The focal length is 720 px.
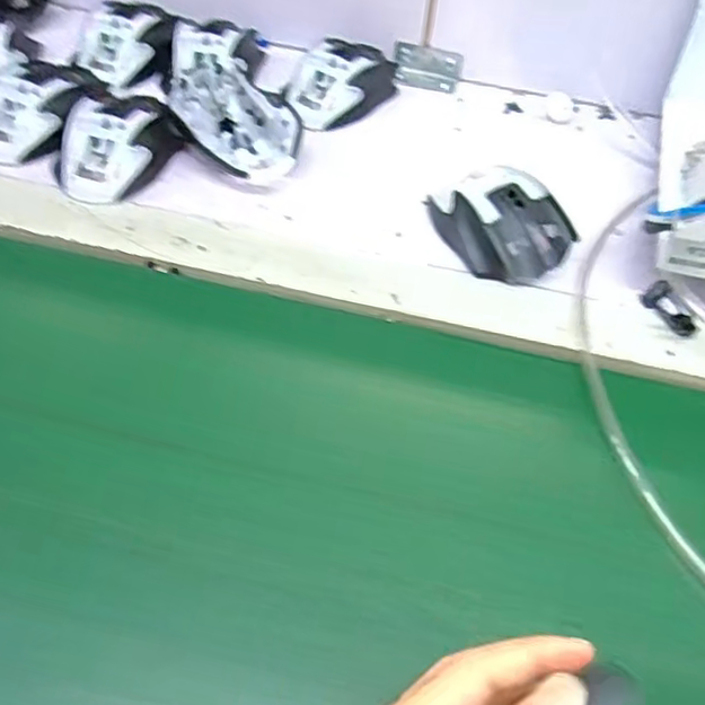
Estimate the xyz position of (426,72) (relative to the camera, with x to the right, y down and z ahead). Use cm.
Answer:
(6.6, -24.6, 63.8)

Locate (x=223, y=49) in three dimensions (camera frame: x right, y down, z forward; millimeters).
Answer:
(-105, -248, 595)

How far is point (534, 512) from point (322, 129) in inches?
13.88

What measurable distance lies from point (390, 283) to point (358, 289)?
24 millimetres

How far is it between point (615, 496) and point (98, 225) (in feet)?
1.20

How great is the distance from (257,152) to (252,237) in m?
0.08

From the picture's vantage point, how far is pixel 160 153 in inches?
21.12

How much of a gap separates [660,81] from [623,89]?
30 mm

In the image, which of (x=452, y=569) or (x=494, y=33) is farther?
(x=494, y=33)

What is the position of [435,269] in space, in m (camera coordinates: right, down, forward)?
(0.057, -0.056, 0.486)

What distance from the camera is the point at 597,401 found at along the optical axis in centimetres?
41.8

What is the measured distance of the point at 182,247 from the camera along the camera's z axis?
18.90 inches

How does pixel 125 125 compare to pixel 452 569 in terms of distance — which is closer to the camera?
pixel 452 569

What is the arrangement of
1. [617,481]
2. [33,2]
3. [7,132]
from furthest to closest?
1. [33,2]
2. [7,132]
3. [617,481]

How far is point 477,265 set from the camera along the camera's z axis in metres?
0.48

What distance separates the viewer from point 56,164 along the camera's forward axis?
51.9 cm

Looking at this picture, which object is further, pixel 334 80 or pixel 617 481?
pixel 334 80

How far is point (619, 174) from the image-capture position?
0.56 meters

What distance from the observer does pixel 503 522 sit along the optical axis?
36.8 centimetres

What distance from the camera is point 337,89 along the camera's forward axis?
0.58 m

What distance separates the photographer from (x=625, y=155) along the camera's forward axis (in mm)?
574

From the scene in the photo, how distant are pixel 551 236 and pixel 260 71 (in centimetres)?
31.4

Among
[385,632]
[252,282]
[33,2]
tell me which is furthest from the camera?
[33,2]
